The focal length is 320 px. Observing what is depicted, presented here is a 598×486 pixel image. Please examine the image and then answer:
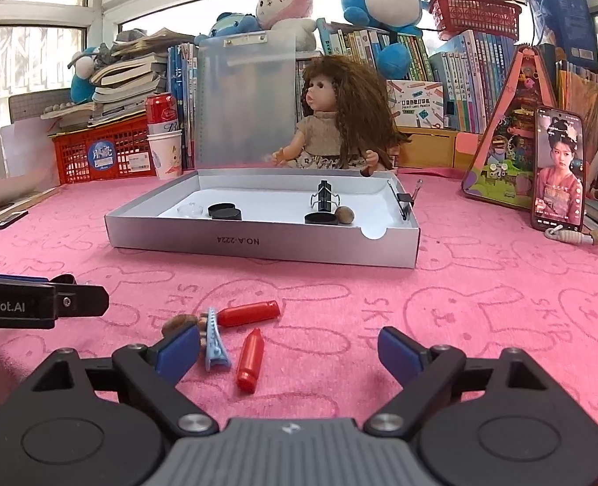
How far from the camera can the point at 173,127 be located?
615 mm

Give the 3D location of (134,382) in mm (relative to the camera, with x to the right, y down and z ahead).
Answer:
(-40, 34, 67)

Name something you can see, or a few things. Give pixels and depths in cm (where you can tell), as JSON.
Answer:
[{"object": "clear small cup", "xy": [191, 210]}, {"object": "blue comb-like clip", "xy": [213, 344], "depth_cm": 16.7}, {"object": "shallow silver box", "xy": [261, 245], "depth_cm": 27.3}, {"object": "brown nut", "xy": [344, 214], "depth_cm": 33.9}, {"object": "black binder clip", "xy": [326, 199], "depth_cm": 37.7}]

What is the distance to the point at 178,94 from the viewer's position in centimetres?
64.9

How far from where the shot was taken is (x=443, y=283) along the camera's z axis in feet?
0.778

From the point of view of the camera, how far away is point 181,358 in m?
0.108

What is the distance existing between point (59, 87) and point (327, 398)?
1105 mm

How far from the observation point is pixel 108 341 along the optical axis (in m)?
0.178

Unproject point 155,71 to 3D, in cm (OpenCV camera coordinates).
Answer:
(-32.1, -38.8, 61.7)

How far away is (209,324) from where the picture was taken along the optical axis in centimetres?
17.6

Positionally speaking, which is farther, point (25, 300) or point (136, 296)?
point (136, 296)

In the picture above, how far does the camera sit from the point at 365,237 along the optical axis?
0.833 feet

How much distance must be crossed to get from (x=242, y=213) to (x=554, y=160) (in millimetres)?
414

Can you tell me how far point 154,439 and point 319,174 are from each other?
449 mm

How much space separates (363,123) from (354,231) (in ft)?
1.061

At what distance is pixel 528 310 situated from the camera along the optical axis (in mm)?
193

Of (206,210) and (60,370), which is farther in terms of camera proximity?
(206,210)

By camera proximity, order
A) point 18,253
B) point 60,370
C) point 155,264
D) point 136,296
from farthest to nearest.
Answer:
point 18,253
point 155,264
point 136,296
point 60,370
